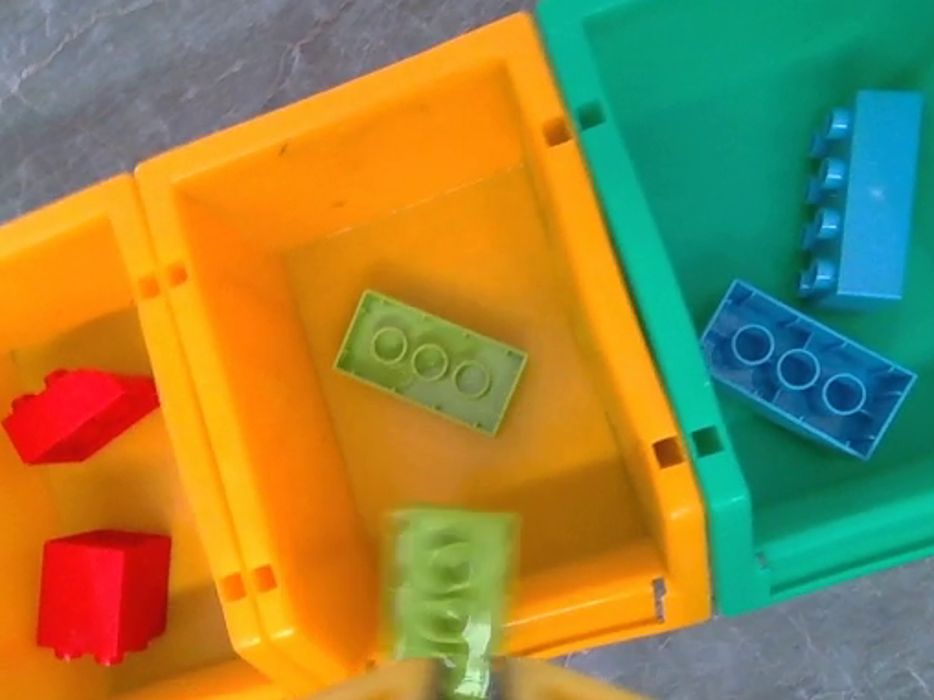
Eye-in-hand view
**Question:** For the quickest grab of the green bin at (x=701, y=89), should the gripper parked at the left or right edge of the picture be used?
**Answer:** Right

**Question:** Should a hand pushing the blue brick at (x=811, y=379) toward the gripper rest on its left side, camera's view?
**Answer:** No

**Question:** Is more or less of the blue brick at (x=811, y=379) found on the photo's left half than on its right half?
**Answer:** Less

